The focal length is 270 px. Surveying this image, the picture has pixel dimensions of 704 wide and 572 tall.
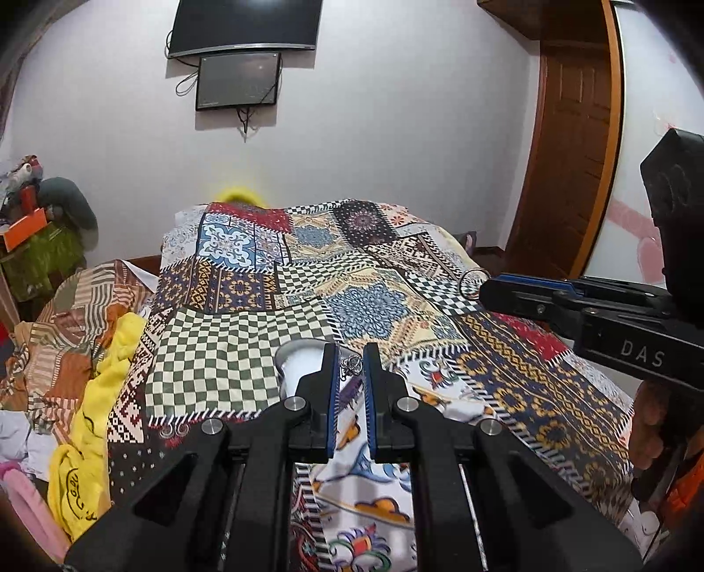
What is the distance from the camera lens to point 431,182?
160.9 cm

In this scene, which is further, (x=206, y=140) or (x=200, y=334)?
(x=206, y=140)

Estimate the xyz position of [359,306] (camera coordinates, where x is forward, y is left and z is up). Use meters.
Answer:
(0.421, -0.010, -0.036)

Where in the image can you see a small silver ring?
(351, 364)

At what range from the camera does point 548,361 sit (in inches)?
12.16

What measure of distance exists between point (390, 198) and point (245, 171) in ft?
2.796

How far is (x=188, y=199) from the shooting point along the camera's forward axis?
3.807ft

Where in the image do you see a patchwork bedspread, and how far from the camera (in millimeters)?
(273, 282), 511 millimeters

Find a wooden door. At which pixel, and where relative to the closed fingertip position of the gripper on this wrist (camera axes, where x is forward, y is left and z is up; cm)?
[568, 150], offset (115.3, -151.9, 97.5)

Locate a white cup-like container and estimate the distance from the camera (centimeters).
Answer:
(302,363), 30.1 centimeters

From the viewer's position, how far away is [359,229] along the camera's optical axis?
779 millimetres

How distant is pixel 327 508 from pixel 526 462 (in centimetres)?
17.9

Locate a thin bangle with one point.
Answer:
(472, 284)

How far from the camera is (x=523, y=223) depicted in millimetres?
1825

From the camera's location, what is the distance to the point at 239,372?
0.298 metres

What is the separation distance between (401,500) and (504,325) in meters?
0.324

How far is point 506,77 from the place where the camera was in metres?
1.310

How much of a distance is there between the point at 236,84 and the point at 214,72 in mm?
131

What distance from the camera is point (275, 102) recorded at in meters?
1.035

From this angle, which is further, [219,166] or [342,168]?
[342,168]

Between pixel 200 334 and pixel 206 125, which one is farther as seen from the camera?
pixel 206 125

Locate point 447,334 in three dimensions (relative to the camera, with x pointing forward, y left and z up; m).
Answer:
(0.354, -0.130, -0.070)
